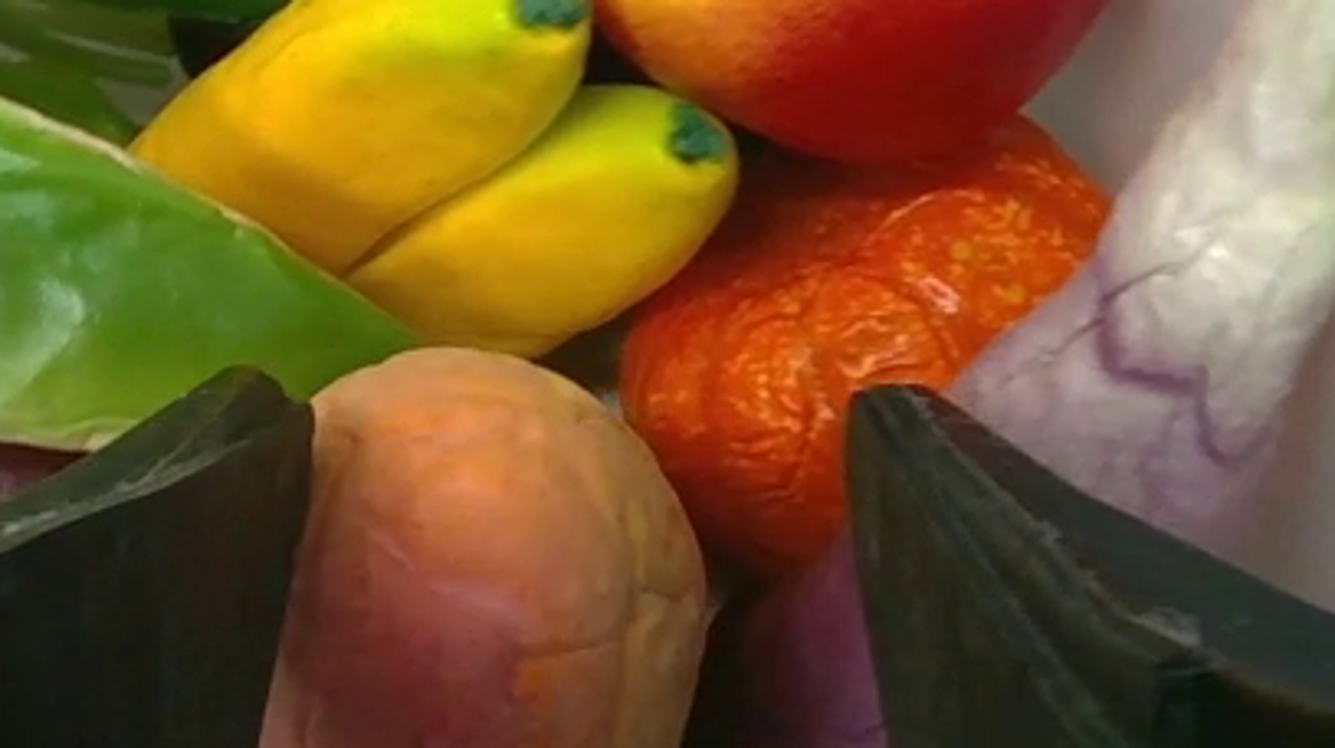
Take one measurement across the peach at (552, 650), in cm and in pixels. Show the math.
Actual span ≈ 4.2 cm
Edges: (291, 607), (696, 675)
Apparent span = √((696 − 291)² + (675 − 607)²) = 411 px
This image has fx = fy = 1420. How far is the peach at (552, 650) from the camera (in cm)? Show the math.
Depth = focal length × actual span / apparent span = 1420 × 4.2 / 411 = 14.5 cm
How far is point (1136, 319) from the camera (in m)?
0.127
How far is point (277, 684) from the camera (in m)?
0.139
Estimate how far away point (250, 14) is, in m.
0.222
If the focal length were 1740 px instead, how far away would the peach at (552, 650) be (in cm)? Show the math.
Depth = focal length × actual span / apparent span = 1740 × 4.2 / 411 = 17.8 cm
